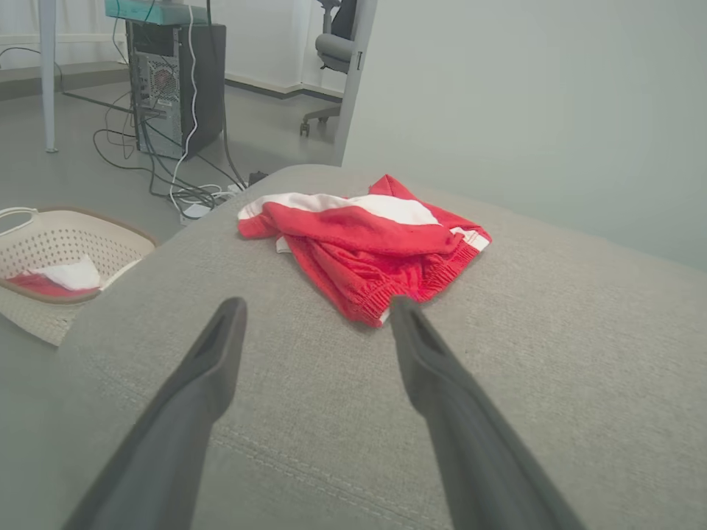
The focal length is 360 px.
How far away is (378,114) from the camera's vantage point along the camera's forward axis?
2.676 feet

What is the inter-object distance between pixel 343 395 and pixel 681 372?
0.278 metres

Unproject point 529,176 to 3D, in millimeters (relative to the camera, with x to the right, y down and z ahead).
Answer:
(372, -188, 800)

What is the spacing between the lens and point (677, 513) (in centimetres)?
22.3

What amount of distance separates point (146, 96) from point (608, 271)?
143.6 cm

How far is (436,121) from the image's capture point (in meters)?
0.789

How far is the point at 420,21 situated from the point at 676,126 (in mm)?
510

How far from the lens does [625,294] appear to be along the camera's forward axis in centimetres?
38.9

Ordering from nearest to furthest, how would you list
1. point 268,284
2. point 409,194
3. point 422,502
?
point 422,502, point 268,284, point 409,194

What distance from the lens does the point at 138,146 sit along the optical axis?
137.8 cm

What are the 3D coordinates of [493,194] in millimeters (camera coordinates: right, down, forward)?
(311, -157, 840)

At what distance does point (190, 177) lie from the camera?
136.6 cm

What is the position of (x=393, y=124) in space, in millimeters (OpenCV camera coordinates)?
(89, -314, 818)

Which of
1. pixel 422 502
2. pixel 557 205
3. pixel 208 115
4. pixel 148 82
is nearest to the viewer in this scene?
pixel 422 502

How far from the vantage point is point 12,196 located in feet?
3.282

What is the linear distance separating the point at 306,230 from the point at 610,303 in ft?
0.978

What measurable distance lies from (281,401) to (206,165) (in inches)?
58.23

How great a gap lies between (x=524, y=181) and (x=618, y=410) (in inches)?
25.09

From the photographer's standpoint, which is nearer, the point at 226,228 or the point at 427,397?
the point at 427,397

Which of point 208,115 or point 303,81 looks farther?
point 303,81

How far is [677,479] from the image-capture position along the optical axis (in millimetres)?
237

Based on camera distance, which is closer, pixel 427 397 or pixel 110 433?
pixel 427 397

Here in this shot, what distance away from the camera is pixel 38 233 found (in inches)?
29.35
